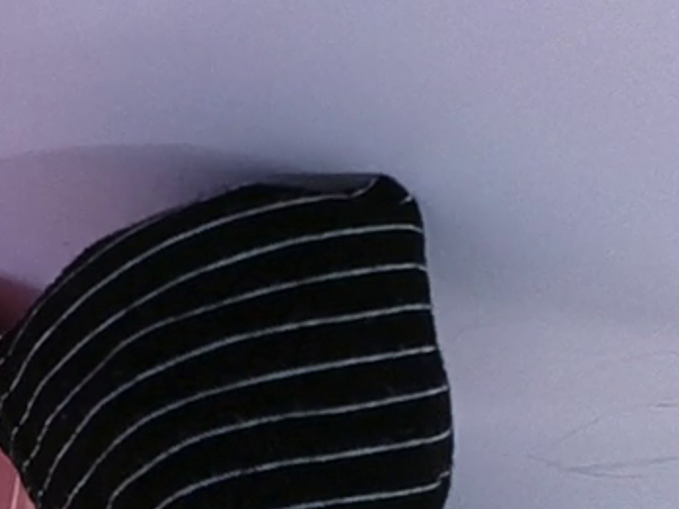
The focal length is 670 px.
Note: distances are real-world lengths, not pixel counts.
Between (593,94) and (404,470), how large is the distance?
0.155ft

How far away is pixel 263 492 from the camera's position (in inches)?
2.62

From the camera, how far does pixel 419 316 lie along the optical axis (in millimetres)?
78

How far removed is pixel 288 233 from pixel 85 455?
0.115ft

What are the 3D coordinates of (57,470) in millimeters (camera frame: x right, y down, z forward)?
(-34, 26, 73)

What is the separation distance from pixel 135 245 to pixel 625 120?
0.060 meters

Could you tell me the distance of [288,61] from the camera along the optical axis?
0.080 metres

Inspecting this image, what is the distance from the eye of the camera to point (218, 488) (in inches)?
2.62

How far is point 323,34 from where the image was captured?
75 mm

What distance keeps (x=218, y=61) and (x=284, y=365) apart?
39mm

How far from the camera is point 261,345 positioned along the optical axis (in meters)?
0.073

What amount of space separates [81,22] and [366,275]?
0.161 feet

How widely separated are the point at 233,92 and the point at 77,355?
40 millimetres

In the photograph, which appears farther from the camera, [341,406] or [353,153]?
[353,153]

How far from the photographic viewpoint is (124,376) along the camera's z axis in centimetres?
7.3

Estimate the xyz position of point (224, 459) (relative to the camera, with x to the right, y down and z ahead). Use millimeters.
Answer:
(-12, 22, 68)

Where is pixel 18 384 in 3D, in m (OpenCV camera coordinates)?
(-0.041, 0.016, 0.078)

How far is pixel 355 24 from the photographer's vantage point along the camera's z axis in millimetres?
72

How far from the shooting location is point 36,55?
87 mm
